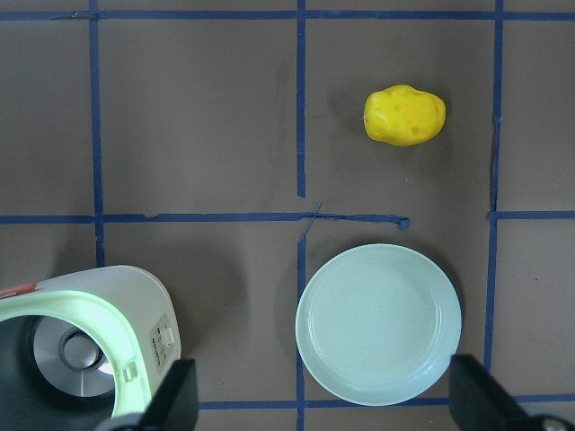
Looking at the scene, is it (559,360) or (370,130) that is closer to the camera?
(370,130)

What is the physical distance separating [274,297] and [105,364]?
207 mm

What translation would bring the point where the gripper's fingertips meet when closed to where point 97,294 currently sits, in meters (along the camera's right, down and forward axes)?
(-0.178, 0.010, 0.201)

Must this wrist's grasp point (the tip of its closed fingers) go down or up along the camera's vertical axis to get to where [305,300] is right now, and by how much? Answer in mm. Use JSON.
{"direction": "down", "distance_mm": 44}

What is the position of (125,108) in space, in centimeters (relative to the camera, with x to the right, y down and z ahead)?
(-19.6, -12.8, 49.8)

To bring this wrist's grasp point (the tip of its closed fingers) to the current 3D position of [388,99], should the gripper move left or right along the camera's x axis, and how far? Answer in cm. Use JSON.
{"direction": "right", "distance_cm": 9.6}

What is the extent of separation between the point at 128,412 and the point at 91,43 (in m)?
0.41

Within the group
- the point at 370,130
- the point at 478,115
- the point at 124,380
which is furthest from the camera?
the point at 478,115

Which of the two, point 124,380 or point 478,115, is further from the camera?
point 478,115

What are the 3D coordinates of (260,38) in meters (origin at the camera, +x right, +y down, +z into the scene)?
(-0.034, -0.210, 0.495)

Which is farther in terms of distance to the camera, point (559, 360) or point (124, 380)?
point (559, 360)

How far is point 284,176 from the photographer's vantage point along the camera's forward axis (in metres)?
0.51

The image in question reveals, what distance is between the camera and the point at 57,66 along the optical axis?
0.49 m

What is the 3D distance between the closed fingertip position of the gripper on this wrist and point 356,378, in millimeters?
396

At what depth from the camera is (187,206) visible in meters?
0.51

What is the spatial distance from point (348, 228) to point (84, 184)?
0.32m

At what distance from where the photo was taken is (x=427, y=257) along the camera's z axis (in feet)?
1.71

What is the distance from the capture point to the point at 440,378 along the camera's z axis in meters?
0.53

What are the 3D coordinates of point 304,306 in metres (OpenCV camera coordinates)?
(0.018, 0.110, 0.503)

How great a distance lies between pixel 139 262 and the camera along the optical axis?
1.687 ft

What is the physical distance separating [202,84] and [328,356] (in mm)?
365

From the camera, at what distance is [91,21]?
1.606 ft

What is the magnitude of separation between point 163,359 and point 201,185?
204 millimetres

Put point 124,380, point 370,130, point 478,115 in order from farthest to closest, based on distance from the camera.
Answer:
point 478,115, point 370,130, point 124,380

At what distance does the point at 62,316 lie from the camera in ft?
1.11

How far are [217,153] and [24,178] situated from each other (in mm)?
234

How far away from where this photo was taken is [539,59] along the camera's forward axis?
0.50 metres
